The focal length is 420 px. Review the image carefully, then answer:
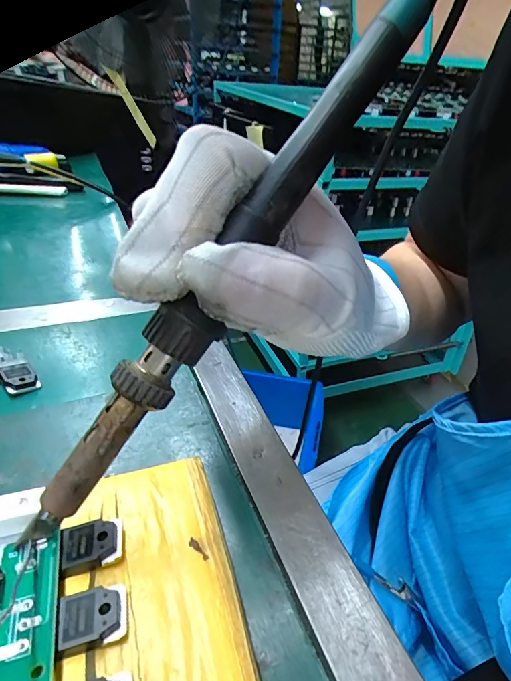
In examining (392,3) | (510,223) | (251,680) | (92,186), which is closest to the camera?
(251,680)

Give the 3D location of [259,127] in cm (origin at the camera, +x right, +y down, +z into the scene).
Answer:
(1.8, -53.0, 110.1)

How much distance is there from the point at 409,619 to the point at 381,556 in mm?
44

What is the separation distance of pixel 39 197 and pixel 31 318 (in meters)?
0.290

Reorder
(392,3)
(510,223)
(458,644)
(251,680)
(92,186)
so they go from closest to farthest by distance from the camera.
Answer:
(251,680) → (392,3) → (510,223) → (458,644) → (92,186)

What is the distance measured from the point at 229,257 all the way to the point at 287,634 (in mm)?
123

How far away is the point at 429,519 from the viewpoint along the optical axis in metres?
0.311

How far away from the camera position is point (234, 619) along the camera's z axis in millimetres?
126

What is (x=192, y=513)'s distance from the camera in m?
0.158

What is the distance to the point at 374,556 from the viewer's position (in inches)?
11.77

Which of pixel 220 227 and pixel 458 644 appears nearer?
pixel 220 227

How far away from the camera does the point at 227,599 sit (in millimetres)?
131

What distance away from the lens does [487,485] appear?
20.9cm

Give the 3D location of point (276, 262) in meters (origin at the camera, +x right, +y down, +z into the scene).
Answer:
(0.007, -0.022, 0.126)

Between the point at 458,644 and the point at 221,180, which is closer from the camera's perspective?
the point at 221,180

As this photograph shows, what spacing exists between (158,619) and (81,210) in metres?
0.467

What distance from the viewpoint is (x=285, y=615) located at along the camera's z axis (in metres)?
0.140

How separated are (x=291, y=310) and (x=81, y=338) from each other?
0.191m

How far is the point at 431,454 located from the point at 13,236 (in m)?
0.417

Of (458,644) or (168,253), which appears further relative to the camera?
(458,644)

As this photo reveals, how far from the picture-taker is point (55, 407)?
228 millimetres

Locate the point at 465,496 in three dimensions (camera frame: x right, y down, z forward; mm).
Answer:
(121, 90, 227)

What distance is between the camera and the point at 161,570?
0.139 m
